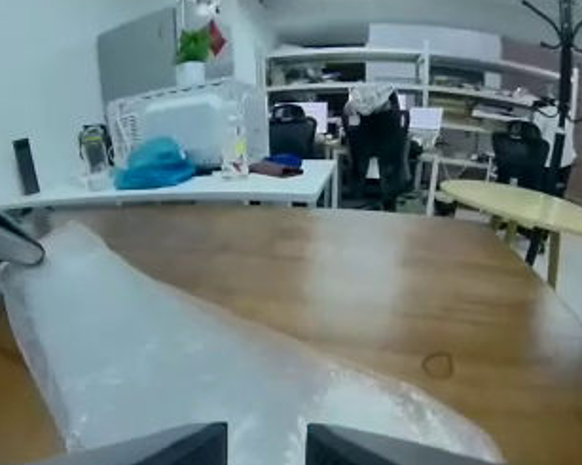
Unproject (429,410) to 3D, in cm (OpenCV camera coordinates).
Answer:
(8.2, 9.9, 13.7)

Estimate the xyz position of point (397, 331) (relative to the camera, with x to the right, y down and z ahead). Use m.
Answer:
(0.083, 0.074, 0.207)

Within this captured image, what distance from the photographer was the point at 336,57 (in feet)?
9.572

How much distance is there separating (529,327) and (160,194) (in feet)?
2.124

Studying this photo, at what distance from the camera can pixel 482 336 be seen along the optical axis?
192mm

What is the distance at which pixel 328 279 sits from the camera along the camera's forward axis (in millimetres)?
282

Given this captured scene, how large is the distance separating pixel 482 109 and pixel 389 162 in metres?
1.583

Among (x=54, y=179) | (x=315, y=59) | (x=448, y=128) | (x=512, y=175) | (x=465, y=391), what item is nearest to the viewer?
(x=465, y=391)

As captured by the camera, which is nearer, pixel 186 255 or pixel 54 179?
pixel 186 255

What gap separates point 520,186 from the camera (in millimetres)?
1811

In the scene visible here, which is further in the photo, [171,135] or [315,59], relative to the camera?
[315,59]

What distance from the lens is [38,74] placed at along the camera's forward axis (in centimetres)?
87.6

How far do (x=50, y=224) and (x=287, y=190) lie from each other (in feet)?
1.815

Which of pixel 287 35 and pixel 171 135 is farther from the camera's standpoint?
pixel 287 35

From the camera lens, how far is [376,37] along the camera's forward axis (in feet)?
10.550

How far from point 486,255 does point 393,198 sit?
180.0 cm

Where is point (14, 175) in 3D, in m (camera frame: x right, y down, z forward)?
(-1.055, -0.267, 0.833)

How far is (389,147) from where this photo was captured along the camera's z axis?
1890 mm

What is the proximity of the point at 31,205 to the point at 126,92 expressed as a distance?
2.434 ft

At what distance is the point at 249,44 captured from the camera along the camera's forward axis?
2727 millimetres

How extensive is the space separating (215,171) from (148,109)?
0.266 meters

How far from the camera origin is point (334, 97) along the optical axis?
2.960m

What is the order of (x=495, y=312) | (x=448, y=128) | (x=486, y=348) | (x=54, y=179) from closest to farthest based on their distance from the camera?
(x=486, y=348), (x=495, y=312), (x=54, y=179), (x=448, y=128)
